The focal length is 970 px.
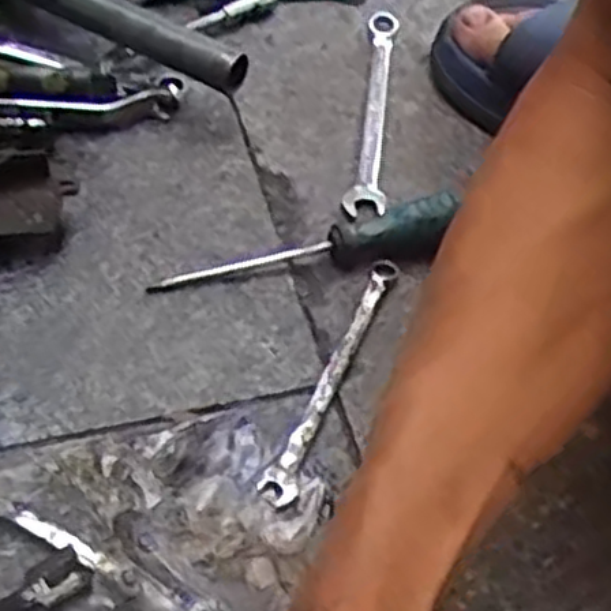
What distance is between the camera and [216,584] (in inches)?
16.17

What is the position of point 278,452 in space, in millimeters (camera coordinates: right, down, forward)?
(-13, 70, 459)

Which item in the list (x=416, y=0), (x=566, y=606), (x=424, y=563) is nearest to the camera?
(x=424, y=563)

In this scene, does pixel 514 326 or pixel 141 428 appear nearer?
pixel 514 326

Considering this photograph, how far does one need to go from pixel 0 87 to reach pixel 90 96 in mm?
50

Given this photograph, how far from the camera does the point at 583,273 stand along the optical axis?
0.345 meters

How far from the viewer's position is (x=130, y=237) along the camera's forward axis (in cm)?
52.8

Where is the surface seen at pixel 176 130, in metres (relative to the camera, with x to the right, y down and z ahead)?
(-0.078, -0.105, 0.584)

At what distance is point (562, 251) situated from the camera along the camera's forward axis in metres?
0.340

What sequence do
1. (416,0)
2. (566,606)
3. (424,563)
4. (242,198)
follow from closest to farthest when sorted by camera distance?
(424,563) → (566,606) → (242,198) → (416,0)

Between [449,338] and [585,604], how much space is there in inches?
6.97

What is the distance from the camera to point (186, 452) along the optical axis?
43.8 cm

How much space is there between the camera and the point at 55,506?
0.424 meters

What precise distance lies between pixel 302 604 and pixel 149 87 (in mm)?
369

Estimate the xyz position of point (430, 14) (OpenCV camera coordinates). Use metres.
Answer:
(0.083, -0.195, 0.660)

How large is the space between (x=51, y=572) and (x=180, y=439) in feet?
0.266

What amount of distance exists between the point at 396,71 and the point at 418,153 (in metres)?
0.068

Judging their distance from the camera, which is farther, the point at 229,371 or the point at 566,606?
the point at 229,371

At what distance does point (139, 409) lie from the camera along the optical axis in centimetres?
47.0

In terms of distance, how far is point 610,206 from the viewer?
34.4 centimetres

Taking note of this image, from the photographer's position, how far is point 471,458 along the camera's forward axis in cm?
33.3

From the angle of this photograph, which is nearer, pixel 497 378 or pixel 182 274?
pixel 497 378

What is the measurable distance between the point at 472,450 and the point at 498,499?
0.074ft
